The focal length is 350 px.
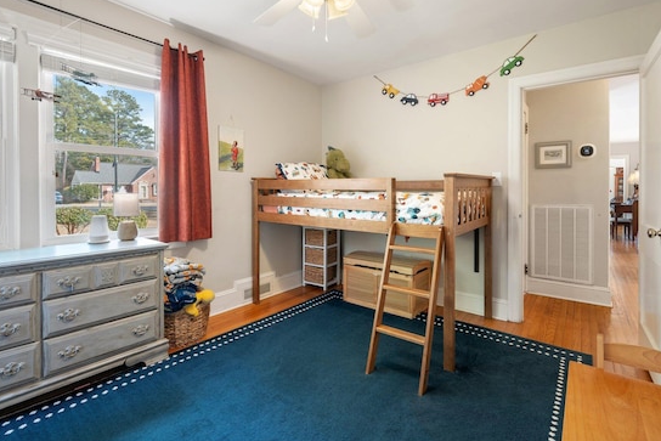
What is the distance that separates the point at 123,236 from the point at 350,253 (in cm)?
213

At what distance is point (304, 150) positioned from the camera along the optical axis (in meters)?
4.15

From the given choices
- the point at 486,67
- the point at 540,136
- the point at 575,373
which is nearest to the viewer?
the point at 575,373

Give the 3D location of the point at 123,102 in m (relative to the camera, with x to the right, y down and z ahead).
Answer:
(-1.56, -0.89, 2.79)

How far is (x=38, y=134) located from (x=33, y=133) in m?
0.03

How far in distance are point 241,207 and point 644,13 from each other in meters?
3.51

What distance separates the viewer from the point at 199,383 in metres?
2.10

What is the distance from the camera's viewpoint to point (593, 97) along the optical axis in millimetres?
3449

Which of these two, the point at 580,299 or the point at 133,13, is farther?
the point at 580,299

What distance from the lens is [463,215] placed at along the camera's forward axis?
7.97 feet

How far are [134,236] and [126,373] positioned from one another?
89 cm

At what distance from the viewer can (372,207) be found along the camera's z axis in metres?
2.64

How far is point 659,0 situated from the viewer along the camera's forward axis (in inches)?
90.1

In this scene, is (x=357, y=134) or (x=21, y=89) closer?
(x=21, y=89)

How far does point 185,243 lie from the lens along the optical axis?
304 cm

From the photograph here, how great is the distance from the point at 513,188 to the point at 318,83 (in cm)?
253

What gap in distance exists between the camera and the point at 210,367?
90.1 inches

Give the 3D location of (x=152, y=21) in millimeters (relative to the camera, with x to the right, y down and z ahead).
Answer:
(-1348, -1519, 2808)

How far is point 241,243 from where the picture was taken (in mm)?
3509

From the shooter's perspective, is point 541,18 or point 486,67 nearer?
point 541,18

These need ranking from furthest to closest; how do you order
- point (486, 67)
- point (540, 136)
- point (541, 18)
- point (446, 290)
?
1. point (540, 136)
2. point (486, 67)
3. point (541, 18)
4. point (446, 290)

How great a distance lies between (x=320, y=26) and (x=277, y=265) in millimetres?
2340

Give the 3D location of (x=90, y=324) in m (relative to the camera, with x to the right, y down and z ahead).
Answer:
(-1.36, 0.60, 2.10)
